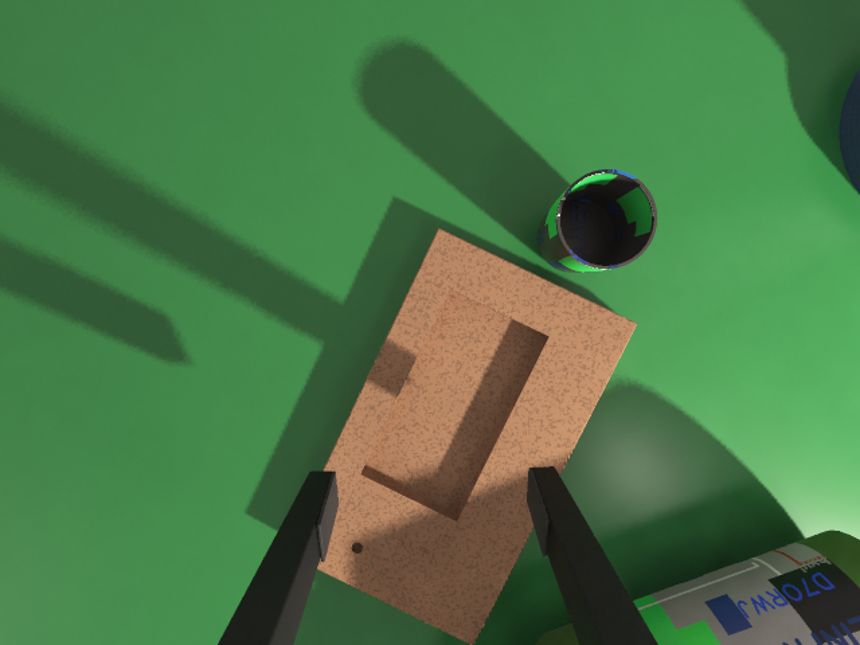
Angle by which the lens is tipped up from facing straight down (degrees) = 3
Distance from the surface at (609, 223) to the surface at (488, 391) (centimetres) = 8.6
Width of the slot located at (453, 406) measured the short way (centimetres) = 4.5
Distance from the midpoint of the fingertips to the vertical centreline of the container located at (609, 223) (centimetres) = 11.1
